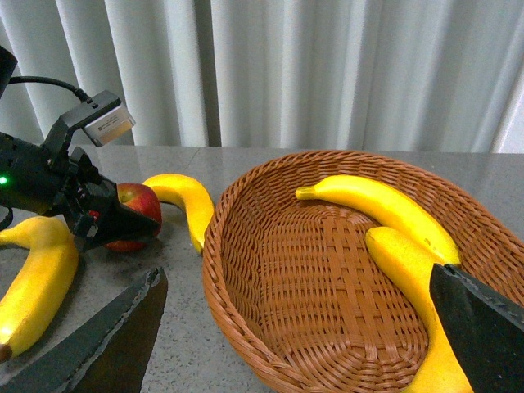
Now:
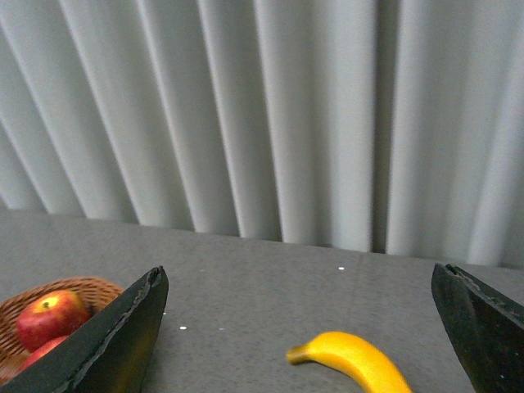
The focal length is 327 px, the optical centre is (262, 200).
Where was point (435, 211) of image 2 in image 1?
[253, 107]
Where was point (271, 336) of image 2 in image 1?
hidden
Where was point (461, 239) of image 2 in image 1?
[273, 130]
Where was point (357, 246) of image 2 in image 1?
[196, 140]
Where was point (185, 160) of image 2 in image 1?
[24, 58]
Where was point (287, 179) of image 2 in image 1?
[130, 78]
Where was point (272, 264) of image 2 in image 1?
[119, 155]
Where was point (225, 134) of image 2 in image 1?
[65, 30]
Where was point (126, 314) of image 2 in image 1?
on the gripper
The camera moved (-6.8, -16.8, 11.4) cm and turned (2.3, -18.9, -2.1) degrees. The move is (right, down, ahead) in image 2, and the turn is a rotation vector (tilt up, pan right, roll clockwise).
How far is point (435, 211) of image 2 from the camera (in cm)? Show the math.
In image 1: (253, 107)
Lens distortion: small
With the camera's turn undone = (253, 107) rotated by (-2.3, 18.9, 2.1) degrees = (367, 119)
Parallax in y = 119 - 211 = -92 px
Pixels from centre = 119 - 200 = -81 px
Depth = (focal length · move down - pixels from centre · move ahead) / parallax = (327 · (-16.8) - (-81) · 11.4) / (-92) = (-5493.6 - (-923.4)) / (-92) = -4570.2 / (-92) = 49.7 cm
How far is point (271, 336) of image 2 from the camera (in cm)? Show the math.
In image 1: hidden, so can't triangulate
Depth ≈ 40.7 cm
